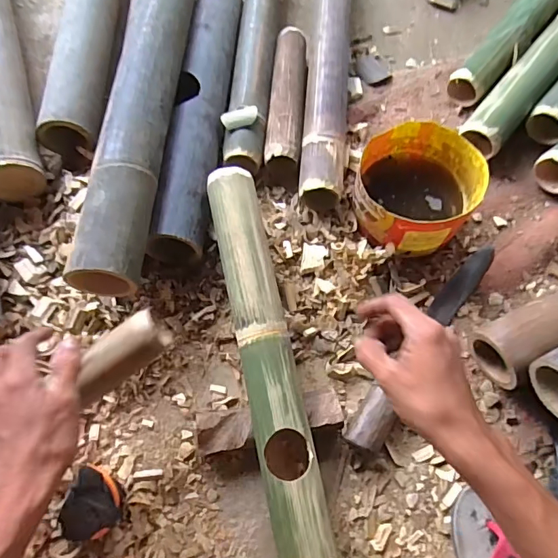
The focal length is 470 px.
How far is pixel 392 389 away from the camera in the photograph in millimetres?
339

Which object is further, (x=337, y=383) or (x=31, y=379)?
(x=337, y=383)

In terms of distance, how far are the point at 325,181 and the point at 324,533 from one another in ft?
1.28

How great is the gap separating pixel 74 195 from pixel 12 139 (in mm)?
95

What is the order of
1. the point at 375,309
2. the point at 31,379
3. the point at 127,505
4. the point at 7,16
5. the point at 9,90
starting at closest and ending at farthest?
the point at 31,379
the point at 375,309
the point at 127,505
the point at 9,90
the point at 7,16

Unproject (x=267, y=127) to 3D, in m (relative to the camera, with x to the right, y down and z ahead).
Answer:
(-0.016, -0.204, 0.637)

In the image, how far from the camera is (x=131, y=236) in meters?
0.50

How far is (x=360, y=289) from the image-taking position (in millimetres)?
584

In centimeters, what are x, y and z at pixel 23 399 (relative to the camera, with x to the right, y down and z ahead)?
(-18.3, 8.6, 33.6)

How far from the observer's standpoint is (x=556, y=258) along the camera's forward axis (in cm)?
61.5

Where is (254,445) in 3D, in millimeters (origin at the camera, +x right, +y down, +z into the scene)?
(-27, 179, 506)

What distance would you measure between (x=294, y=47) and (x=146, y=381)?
1.673ft

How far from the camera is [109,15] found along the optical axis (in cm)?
68.4

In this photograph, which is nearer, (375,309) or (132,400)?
(375,309)

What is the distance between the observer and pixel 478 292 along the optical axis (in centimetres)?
60.7

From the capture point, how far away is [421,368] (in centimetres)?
33.6

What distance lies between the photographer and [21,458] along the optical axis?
31.8 cm

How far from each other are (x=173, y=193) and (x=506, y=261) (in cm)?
43.4

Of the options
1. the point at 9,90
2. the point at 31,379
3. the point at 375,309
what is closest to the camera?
the point at 31,379

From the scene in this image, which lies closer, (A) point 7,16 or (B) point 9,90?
(B) point 9,90

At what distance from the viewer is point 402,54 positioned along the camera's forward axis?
2.443ft

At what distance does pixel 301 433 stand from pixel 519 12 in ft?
2.23

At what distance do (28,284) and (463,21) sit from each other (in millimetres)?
774
